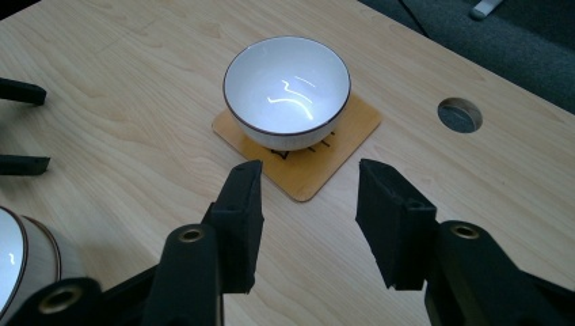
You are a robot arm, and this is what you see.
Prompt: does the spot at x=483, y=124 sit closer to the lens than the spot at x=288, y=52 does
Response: No

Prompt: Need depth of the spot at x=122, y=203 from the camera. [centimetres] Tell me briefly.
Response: 29.0 centimeters, roughly.

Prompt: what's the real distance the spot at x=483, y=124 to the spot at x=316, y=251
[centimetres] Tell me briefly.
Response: 23.6 centimeters

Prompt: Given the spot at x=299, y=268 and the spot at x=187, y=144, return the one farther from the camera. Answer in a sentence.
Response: The farther one is the spot at x=187, y=144.

